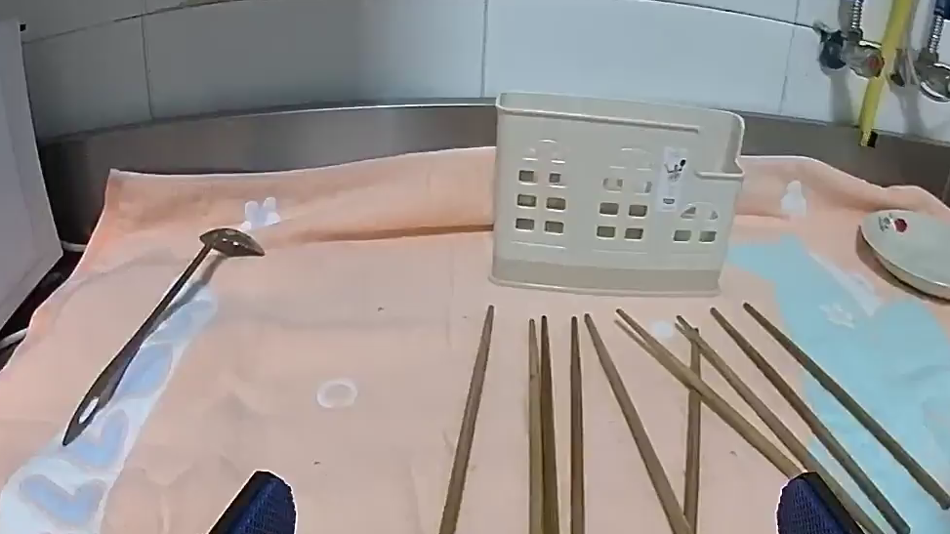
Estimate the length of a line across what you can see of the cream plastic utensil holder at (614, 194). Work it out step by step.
Real span: about 18.8 cm
Edge pixels: (493, 188), (735, 206)
Span in the image = sqrt((735 - 493)^2 + (206 - 188)^2) = 243 px
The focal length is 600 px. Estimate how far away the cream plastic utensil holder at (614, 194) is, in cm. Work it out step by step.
Depth = focal length * real span / span in the image = 600 * 18.8 / 243 = 46.4 cm
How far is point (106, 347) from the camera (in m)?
0.344
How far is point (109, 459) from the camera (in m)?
0.278
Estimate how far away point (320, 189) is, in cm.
52.0
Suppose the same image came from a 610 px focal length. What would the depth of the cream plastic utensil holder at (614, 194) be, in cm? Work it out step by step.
Depth = focal length * real span / span in the image = 610 * 18.8 / 243 = 47.2 cm
